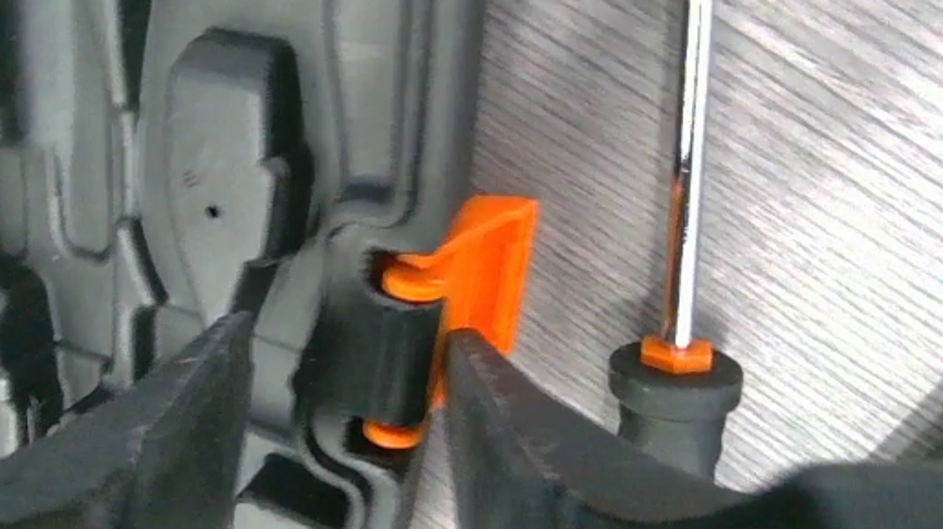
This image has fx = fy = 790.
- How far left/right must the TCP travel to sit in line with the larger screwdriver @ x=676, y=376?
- right 6 centimetres
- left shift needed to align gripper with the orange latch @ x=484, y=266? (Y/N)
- N
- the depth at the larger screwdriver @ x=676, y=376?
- 15 centimetres
